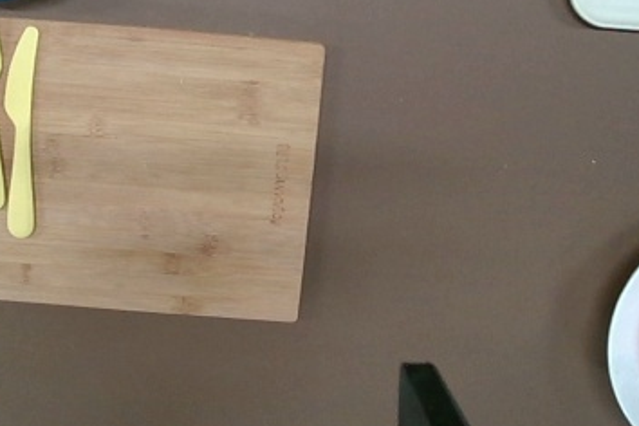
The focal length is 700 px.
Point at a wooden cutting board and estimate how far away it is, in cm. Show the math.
Position in the image: (174, 138)
Edges: (103, 308), (126, 27)
Size in pixels = sqrt((126 - 103)^2 + (308 - 27)^2) = 282 px
Actual size: about 23.7 cm
Depth = focal length * actual size / size in pixels = 700 * 23.7 / 282 = 58.8 cm
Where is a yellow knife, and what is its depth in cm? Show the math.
Position in the image: (22, 71)
Edges: (16, 237), (22, 35)
Size in pixels = sqrt((22 - 16)^2 + (237 - 35)^2) = 202 px
Actual size: about 16.6 cm
Depth = focal length * actual size / size in pixels = 700 * 16.6 / 202 = 57.5 cm
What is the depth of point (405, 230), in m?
0.598
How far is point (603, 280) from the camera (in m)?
0.610
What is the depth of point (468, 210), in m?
0.597
